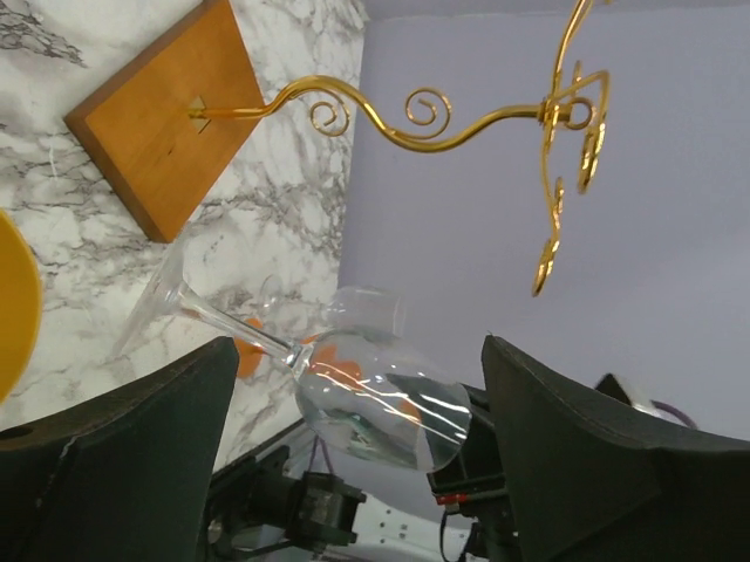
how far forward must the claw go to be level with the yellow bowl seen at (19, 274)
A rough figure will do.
1 centimetre
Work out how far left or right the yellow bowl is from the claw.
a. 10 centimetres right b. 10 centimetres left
b
